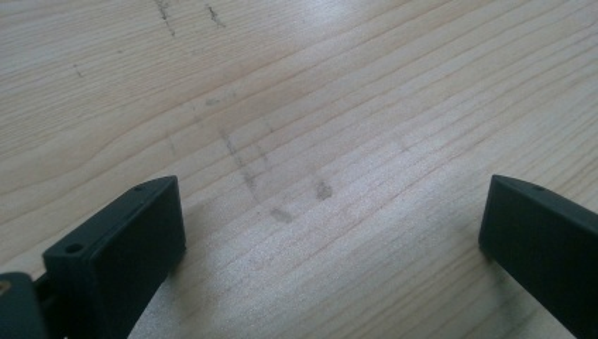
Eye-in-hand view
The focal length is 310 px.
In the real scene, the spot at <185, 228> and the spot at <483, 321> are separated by 4 inches, point to point.
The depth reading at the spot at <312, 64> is 5 inches.
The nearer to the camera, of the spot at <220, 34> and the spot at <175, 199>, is the spot at <175, 199>.
